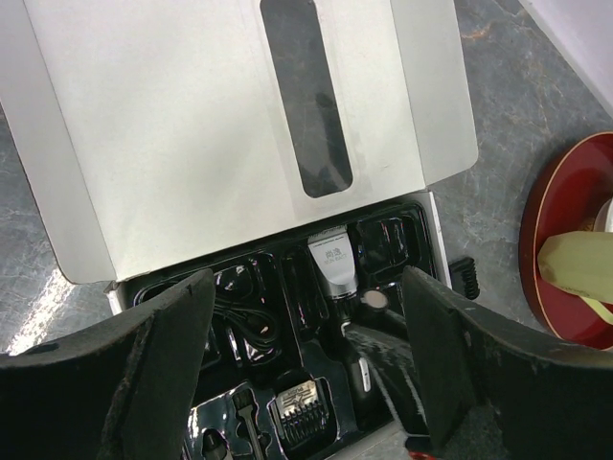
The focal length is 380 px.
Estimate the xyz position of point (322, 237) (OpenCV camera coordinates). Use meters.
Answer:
(0.009, 0.005, 0.325)

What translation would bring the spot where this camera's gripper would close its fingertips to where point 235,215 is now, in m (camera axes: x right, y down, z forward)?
(-0.053, -0.030, 0.120)

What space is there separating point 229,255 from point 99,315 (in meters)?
0.118

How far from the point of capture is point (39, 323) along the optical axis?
277 millimetres

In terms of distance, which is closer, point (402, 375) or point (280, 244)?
point (402, 375)

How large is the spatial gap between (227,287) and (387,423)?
0.645 feet

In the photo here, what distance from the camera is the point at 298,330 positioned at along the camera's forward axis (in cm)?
30.9

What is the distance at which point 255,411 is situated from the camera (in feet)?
0.967

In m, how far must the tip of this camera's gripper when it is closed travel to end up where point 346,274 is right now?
0.179

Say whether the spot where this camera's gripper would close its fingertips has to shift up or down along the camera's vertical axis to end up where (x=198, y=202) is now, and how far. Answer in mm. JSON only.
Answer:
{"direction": "up", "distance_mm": 38}

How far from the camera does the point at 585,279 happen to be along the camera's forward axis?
16.45 inches

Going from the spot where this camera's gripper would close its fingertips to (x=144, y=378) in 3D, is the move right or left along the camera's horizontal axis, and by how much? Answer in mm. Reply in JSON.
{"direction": "left", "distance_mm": 37}

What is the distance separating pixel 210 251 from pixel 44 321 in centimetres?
14.0

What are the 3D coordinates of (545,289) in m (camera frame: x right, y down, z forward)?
(0.310, 0.078, 0.494)

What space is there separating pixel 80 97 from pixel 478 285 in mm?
432

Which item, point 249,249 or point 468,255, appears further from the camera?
point 468,255

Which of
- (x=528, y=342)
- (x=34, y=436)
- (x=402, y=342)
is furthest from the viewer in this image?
(x=402, y=342)

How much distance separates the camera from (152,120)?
0.243 meters

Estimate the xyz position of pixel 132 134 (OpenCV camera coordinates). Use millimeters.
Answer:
(-115, -62, 239)

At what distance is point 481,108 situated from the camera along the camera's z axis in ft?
1.431

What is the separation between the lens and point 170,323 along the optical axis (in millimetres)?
102

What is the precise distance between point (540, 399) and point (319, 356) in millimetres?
270

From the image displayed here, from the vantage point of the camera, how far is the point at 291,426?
309mm

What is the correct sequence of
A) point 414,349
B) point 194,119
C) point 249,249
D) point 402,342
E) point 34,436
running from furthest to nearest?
1. point 249,249
2. point 194,119
3. point 402,342
4. point 414,349
5. point 34,436

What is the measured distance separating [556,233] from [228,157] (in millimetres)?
455

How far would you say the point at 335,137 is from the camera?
0.973ft
